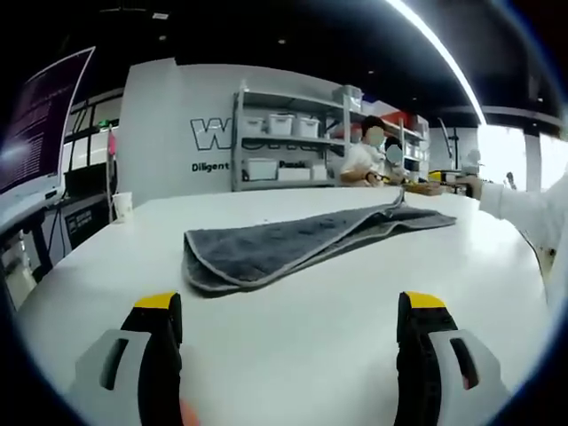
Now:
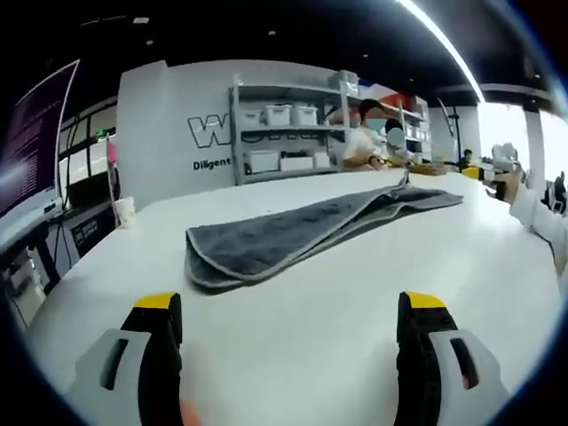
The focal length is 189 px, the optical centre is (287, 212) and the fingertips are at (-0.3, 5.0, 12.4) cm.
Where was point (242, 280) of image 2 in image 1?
[240, 285]
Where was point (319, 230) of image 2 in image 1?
[316, 243]
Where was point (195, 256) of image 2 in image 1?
[193, 259]
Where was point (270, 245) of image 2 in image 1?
[267, 253]
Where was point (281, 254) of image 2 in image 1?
[278, 263]
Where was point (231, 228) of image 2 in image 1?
[229, 234]
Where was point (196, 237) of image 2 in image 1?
[195, 240]
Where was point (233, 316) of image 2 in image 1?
[231, 319]
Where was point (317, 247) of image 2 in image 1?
[313, 258]
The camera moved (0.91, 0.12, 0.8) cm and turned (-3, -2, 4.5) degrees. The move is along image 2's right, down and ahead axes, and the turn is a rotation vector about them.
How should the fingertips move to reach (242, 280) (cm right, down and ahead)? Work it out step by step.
Same point in image 1: (240, 285)
Lens distortion: small
Corrected for the turn = (240, 285) rotated by (3, 2, -4.5) degrees = (253, 276)
Disparity in x = 253 − 242 = 11 px
Pixels from centre = 253 − 287 = -34 px
Depth = (focal length × move right − pixels from centre × move ahead) ÷ disparity = (189 × 0.91 − (-34) × 0.8) ÷ 11 = (171.99 − (-27.2)) ÷ 11 = 199.19 ÷ 11 = 18.1 cm
Right of the camera ≈ -4.6 cm
Down from the camera ≈ 6.9 cm
From the fingertips = (right, down, depth) − fingertips = (-4.6, 6.9, 18.1) − (-0.3, 5.0, 12.4) = (-4.3, 1.9, 5.7) cm
If I closed now, would that point be between the fingertips? no
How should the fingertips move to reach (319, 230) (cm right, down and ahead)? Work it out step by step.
Same point in image 1: (316, 243)
Lens distortion: small
Corrected for the turn = (316, 243) rotated by (3, 2, -4.5) degrees = (325, 230)
Disparity in x = 325 − 319 = 6 px, too small to triangulate
Depth ≈ 27.0 cm
Right of the camera = (x − centre x) × depth ÷ focal length = (319 − 287) × 27.0 ÷ 189 = 4.6 cm
Down from the camera = (y − centre y) × depth ÷ focal length = (230 − 212) × 27.0 ÷ 189 = 2.6 cm
From the fingertips = (right, down, depth) − fingertips = (4.6, 2.6, 27.0) − (-0.3, 5.0, 12.4) = (4.9, -2.4, 14.6) cm
If I closed now, would that point be between the fingertips? no
